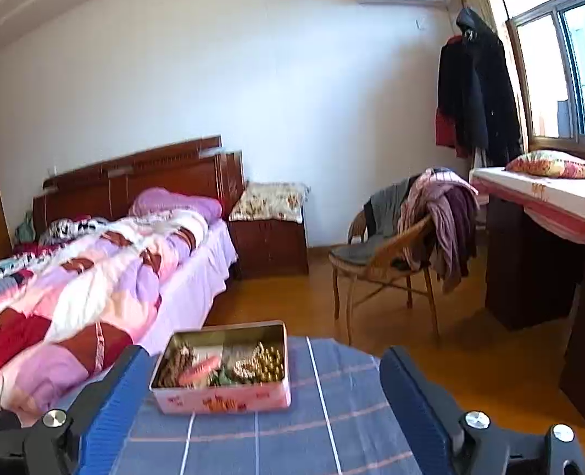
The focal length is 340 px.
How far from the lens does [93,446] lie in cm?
6.8

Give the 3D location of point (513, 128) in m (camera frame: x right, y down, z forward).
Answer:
(1.454, -0.722, 1.775)

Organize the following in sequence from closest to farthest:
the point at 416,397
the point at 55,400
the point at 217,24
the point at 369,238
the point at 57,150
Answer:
the point at 416,397 → the point at 55,400 → the point at 369,238 → the point at 217,24 → the point at 57,150

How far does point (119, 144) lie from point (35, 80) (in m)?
1.35

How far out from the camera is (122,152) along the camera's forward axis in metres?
2.55

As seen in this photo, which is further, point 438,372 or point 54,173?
point 54,173

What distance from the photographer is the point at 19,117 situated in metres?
2.46

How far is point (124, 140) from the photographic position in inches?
99.61

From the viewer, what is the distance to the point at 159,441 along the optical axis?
36.2 cm

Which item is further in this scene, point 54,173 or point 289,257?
point 54,173

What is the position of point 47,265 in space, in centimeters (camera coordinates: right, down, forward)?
(-106.3, 10.9, 118.6)

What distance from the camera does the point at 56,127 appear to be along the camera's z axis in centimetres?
249.3

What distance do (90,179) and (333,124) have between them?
6.722 feet

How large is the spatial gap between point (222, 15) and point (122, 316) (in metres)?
2.51

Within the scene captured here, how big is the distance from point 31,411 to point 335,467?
2.360 feet

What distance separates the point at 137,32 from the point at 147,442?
3.06 meters

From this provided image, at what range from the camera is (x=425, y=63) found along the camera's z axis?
7.721 feet

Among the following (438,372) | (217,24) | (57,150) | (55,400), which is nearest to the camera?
(55,400)

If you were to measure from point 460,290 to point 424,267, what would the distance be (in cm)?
71.8

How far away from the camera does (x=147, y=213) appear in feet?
7.09

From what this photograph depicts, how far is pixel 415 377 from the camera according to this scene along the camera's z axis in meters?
0.10

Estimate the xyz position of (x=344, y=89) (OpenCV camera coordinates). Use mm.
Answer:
(415, -1150, 2426)

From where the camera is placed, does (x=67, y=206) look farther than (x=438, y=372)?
Yes
